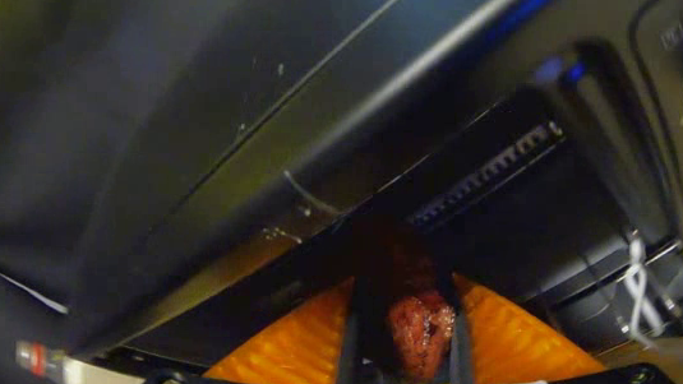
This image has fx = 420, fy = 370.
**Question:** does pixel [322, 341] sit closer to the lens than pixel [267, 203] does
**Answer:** no

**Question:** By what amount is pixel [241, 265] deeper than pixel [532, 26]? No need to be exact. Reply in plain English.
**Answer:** 35mm more distance.

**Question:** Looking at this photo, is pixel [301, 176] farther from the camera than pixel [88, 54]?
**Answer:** no

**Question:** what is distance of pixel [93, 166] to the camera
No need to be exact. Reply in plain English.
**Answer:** About 450mm from the camera.

